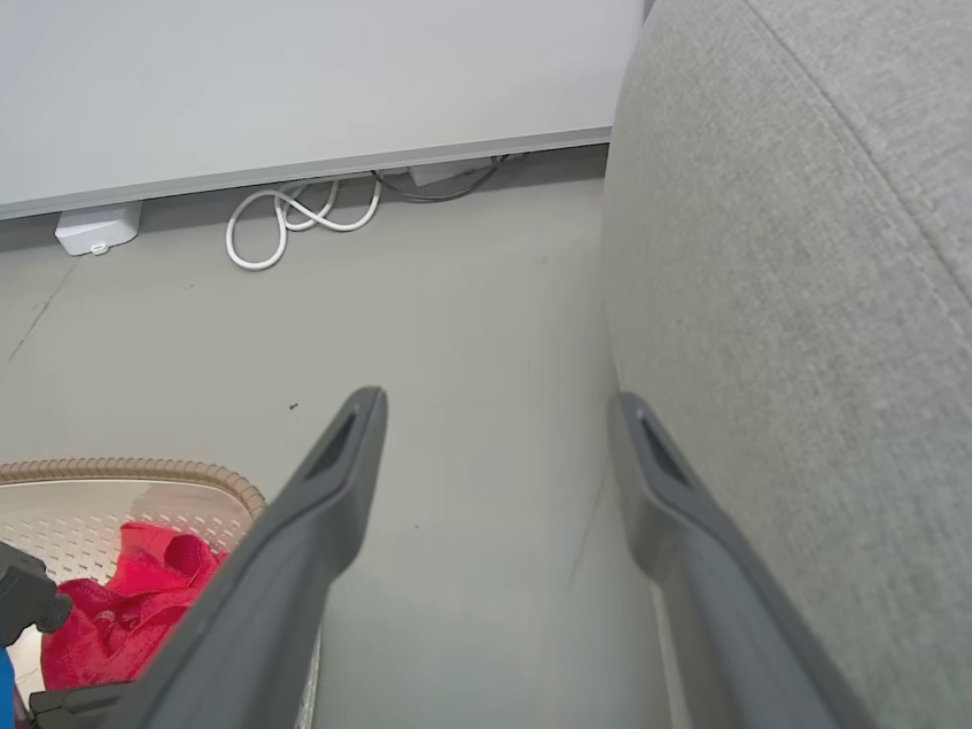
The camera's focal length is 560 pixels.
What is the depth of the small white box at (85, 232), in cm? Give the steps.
Physical size ≈ 9.8 cm
Edge pixels: (57, 236), (137, 225)
Apparent size = √((137 − 57)² + (236 − 225)²) = 81 px
Depth = focal length × physical size ÷ apparent size = 560 × 9.8 ÷ 81 = 67.8 cm
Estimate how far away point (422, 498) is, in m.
0.463
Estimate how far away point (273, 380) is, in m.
0.553
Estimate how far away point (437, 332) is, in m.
0.574
